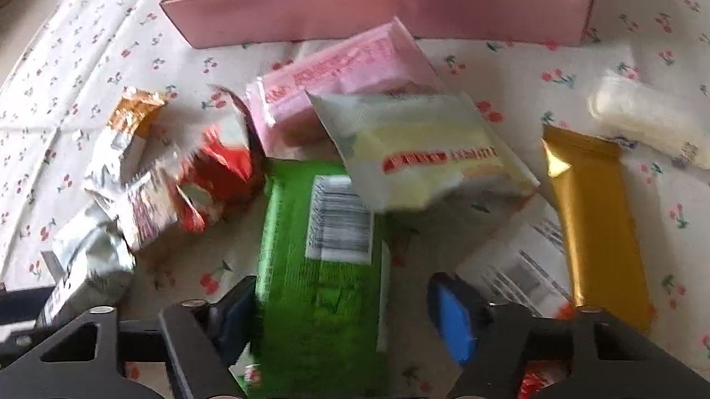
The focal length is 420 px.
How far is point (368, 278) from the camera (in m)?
0.119
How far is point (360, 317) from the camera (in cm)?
11.5
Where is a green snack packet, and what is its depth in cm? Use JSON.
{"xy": [322, 273], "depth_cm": 12.0}
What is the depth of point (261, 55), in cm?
24.7
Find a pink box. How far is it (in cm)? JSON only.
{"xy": [387, 11], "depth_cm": 21.2}
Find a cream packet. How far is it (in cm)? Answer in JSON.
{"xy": [421, 149], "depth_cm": 16.1}
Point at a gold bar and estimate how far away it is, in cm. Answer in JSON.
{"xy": [595, 228], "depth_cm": 13.8}
